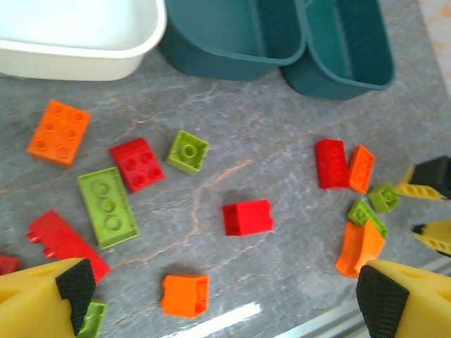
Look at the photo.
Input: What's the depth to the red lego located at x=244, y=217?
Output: It's roughly 26.8 centimetres from the lens.
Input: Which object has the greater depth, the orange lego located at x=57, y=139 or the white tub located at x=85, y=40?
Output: The white tub is the more distant one.
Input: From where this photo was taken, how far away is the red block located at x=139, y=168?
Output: About 24.8 centimetres from the camera.
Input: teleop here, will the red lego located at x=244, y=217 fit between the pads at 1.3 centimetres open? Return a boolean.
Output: false
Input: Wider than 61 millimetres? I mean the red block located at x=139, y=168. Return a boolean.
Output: false
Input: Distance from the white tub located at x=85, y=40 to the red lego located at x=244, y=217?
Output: 23.0 centimetres
